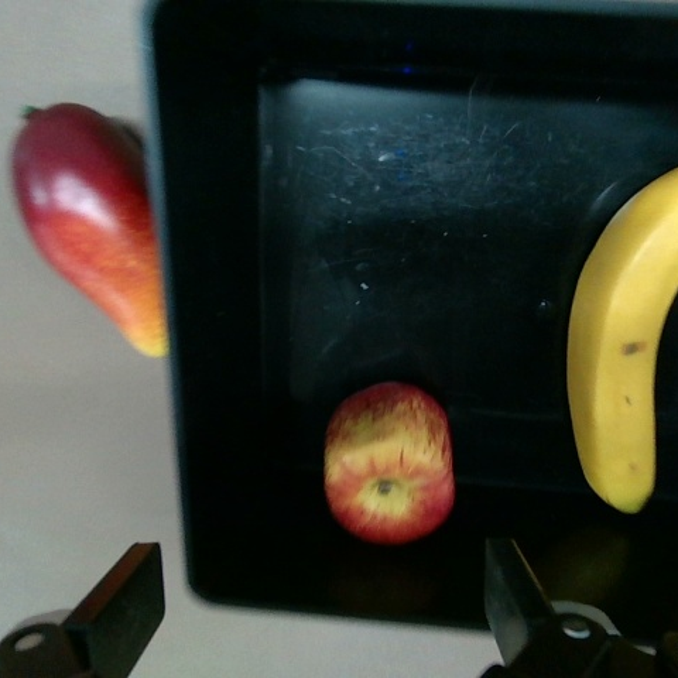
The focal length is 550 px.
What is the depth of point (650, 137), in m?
0.252
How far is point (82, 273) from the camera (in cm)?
24.3
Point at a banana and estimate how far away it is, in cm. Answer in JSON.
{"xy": [633, 325], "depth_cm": 24.7}
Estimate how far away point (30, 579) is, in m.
0.385
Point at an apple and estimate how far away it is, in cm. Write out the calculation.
Location: (390, 461)
Opposite edges: (389, 382), (389, 544)
Size in the image = 544 − 382 = 162 px
Real size ≈ 8.1 cm
Distance = focal length × real size / size in the image = 550 × 8.1 / 162 = 27.5 cm
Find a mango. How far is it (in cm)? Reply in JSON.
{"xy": [88, 225], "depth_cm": 23.0}
